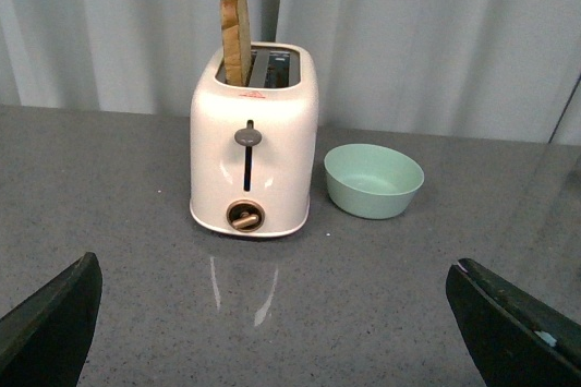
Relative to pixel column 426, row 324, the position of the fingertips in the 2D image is higher.
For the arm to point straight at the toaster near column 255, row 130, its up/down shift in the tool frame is 3.4 inches down.
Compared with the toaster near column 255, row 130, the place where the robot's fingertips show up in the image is lower.
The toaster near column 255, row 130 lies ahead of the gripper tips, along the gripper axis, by 11.1 inches.
